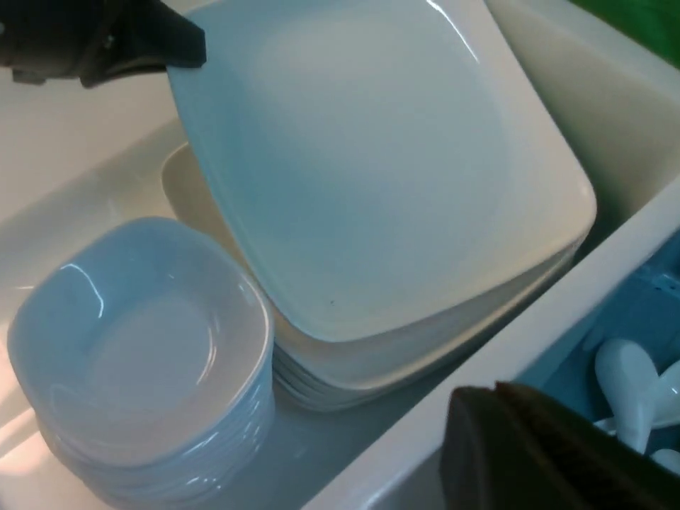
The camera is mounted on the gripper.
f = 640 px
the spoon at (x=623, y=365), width roughly 3.2 cm
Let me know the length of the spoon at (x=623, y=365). roughly 6.6 cm
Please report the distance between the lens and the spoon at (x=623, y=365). roughly 42.5 cm
